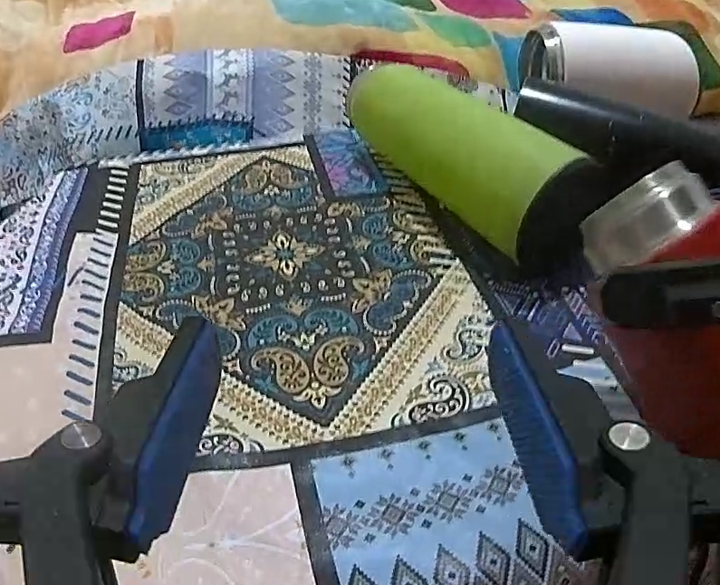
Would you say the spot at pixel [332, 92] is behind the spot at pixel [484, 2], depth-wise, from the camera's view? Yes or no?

no

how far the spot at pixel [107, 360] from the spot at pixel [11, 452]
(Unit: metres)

0.06

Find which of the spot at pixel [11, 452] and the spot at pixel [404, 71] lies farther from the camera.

spot at pixel [404, 71]

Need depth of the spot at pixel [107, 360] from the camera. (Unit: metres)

0.23

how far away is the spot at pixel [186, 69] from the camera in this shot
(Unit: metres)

0.50

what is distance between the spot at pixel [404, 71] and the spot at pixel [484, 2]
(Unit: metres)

0.55

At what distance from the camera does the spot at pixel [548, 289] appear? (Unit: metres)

0.27

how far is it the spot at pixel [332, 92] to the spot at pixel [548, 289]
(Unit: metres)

0.38

